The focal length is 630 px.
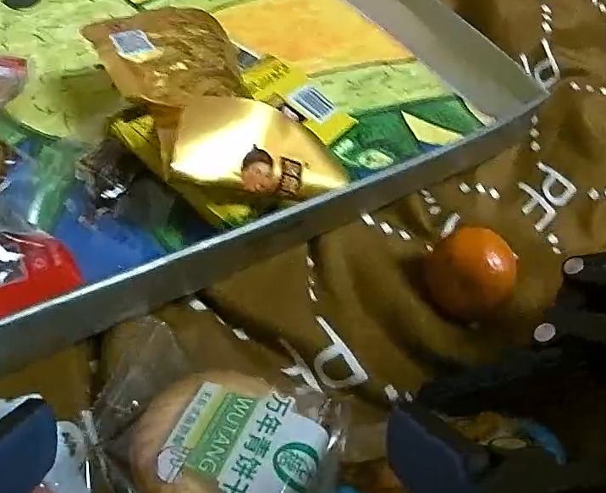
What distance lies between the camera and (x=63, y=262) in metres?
0.164

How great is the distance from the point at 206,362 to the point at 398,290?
3.09 inches

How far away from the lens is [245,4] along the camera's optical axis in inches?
13.05

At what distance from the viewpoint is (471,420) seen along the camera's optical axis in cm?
19.3

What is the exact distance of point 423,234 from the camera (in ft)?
0.852

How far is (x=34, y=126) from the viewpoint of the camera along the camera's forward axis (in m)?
0.224

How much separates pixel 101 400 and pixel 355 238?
0.382 ft

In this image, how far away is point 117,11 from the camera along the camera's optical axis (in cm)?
29.4

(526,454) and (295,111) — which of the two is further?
(295,111)

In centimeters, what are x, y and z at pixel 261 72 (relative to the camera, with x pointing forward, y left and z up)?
(25.7, 1.7, 7.3)

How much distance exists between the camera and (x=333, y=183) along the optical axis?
0.215 m

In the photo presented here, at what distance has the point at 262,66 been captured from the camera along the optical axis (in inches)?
10.26

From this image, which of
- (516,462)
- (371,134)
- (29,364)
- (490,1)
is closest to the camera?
(516,462)

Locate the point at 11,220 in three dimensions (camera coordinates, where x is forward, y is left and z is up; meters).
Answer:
(0.164, 0.082, 0.008)

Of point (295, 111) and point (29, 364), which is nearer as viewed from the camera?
point (29, 364)

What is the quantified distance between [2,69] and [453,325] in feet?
0.655

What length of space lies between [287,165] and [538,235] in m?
0.160
